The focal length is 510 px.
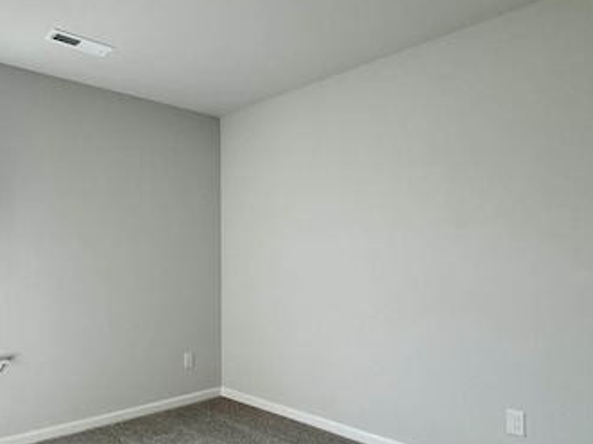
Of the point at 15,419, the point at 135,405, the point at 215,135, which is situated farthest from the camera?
the point at 215,135

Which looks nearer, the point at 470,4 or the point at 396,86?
the point at 470,4

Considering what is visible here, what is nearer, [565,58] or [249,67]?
[565,58]

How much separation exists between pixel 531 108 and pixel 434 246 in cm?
86

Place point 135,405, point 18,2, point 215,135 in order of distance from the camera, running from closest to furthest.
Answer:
point 18,2
point 135,405
point 215,135

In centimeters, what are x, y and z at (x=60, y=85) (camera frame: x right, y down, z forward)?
(-166, -95, 341)

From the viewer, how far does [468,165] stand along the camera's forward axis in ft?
9.89

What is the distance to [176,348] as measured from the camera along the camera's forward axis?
4.01m

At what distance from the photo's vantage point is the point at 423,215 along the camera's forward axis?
10.4ft

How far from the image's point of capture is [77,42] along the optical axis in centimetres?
288

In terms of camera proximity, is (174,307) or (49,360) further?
(174,307)

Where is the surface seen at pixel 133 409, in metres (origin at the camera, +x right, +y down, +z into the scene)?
(-1.26, 1.45, 3.66)

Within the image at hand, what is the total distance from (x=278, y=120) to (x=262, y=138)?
0.21m

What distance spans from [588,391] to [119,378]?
292 cm

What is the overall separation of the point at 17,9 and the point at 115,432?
2.70m

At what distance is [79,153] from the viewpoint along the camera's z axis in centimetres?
347

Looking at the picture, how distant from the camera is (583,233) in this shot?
103 inches

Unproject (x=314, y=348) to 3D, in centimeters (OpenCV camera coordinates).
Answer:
(11, 93, 368)

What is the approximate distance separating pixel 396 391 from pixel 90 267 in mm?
2249

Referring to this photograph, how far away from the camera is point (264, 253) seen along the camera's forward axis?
4.07m

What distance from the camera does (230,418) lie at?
3733 mm

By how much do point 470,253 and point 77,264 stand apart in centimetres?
254

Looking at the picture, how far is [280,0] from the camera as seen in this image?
2608mm
